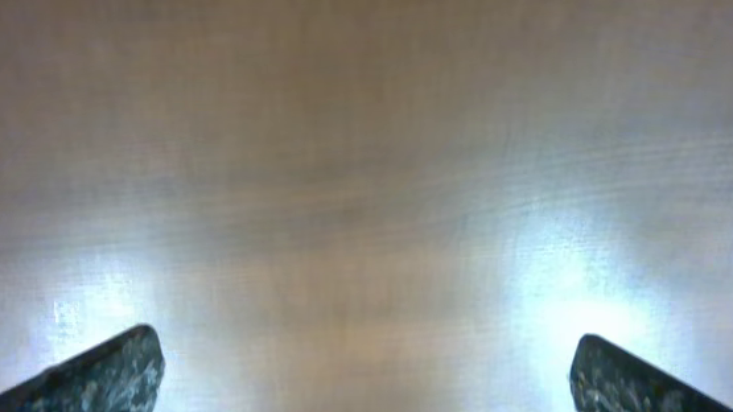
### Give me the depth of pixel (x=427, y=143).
Maybe 184 mm.

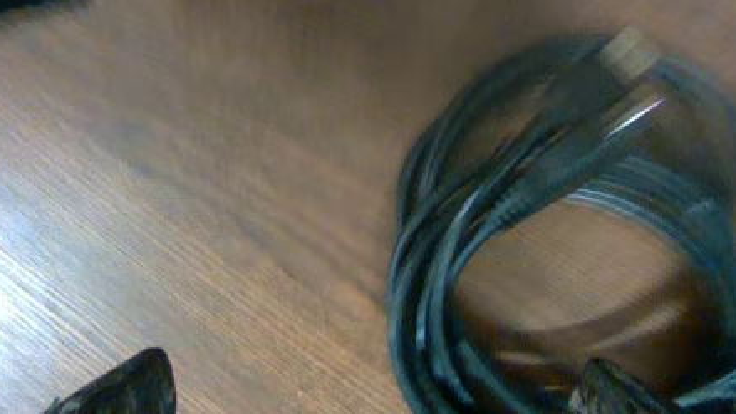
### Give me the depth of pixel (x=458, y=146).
Maybe 199 mm.

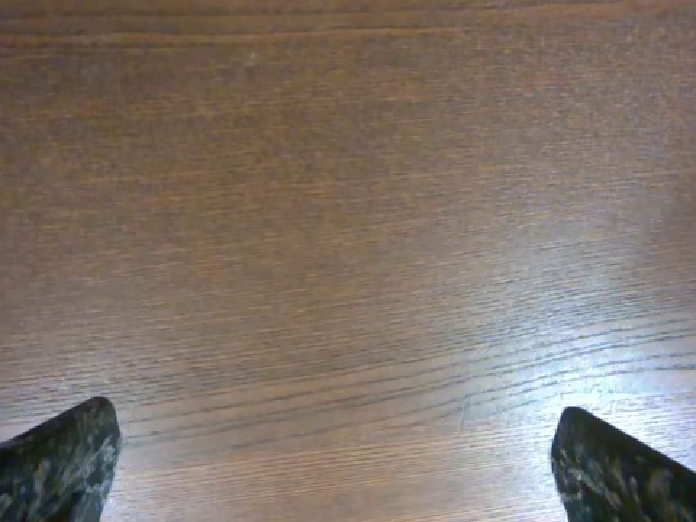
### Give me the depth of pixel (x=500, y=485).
Maybe 236 mm.

